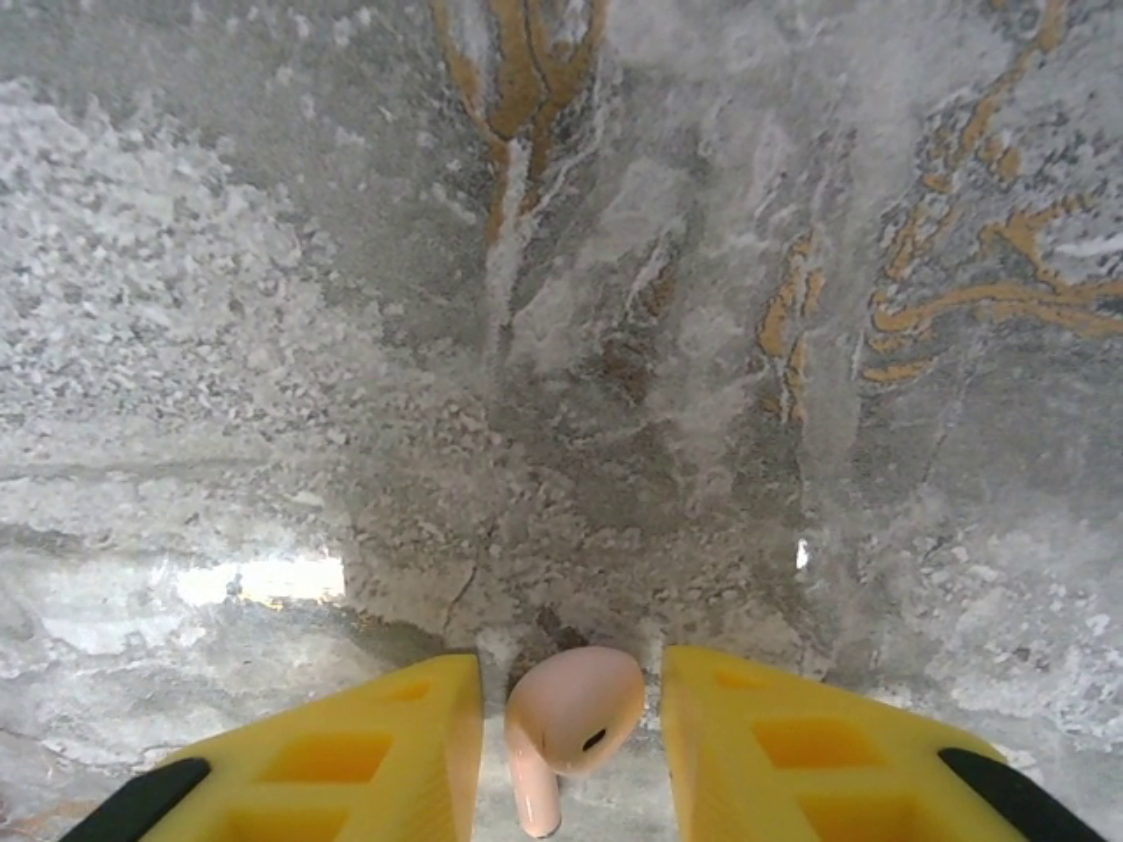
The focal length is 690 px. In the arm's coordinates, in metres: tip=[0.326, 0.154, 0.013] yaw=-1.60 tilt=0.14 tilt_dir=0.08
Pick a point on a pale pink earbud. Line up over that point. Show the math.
Pale pink earbud: at (574, 709)
Where the gripper would land: (572, 680)
Error right in the picture ≈ 0.000 m
Error up in the picture ≈ 0.002 m
Picture right, in the arm's axes = (cos(yaw), sin(yaw)) = (cos(-1.60), sin(-1.60)) = (-0.029, -1.000)
Picture up, in the arm's axes = (-sin(yaw), cos(yaw)) = (1.000, -0.029)
Move = error right × picture right + error up × picture up = 0.000 × (-0.029, -1.000) + 0.002 × (1.000, -0.029) = (0.002, 0.000) m
New position = tip + move = (0.326, 0.154) + (0.002, 0.000) = (0.328, 0.154) m
Distance to move = √(0.002² + 0.000²) = 0.002 m
Lined up already (within 0.02 m)? 0.002 < 0.02, so yes
